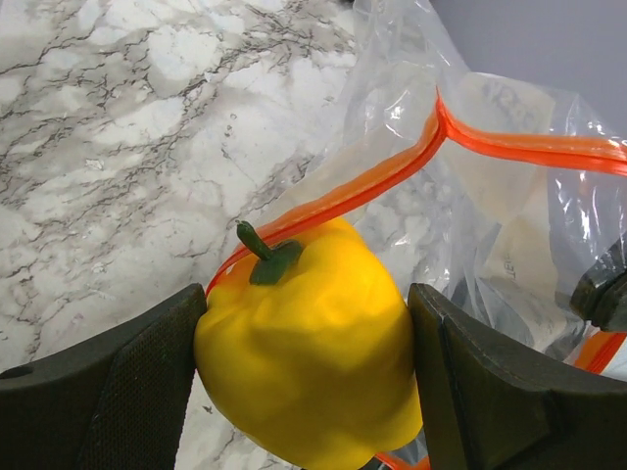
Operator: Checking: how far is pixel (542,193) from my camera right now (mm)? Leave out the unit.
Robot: 135
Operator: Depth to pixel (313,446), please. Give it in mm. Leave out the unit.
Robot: 123
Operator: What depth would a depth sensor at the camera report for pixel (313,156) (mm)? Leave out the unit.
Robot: 410
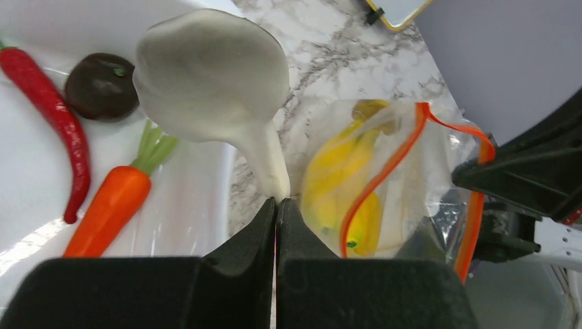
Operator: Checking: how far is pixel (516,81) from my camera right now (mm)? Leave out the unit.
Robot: 611
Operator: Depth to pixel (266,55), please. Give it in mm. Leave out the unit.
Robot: 103
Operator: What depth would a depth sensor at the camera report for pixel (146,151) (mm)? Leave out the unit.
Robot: 291
